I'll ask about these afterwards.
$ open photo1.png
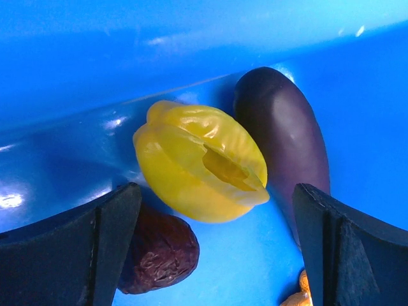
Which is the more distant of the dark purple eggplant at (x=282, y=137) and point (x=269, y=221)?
Point (x=269, y=221).
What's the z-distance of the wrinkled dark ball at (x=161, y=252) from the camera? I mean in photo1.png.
149 mm.
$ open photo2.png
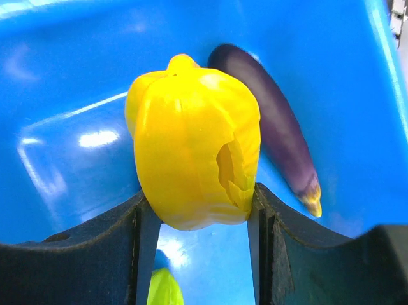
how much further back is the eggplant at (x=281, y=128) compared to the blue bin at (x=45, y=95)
43 mm.
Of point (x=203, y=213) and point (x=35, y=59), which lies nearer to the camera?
Point (x=203, y=213).
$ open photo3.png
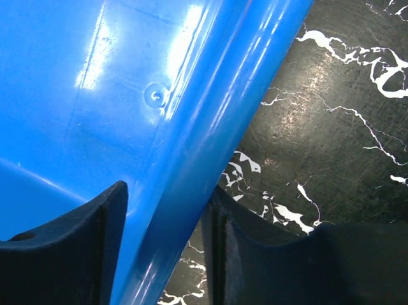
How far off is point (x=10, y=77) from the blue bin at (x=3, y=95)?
19 mm.
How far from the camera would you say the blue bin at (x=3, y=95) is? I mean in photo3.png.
232 mm.
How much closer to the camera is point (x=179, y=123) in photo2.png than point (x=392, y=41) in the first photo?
58 mm.
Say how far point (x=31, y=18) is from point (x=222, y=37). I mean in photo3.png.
156 mm.
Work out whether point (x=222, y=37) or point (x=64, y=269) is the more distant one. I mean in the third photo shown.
Point (x=222, y=37).
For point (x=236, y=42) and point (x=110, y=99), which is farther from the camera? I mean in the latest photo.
Point (x=110, y=99).
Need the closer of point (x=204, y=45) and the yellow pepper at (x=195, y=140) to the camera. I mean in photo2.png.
The yellow pepper at (x=195, y=140).
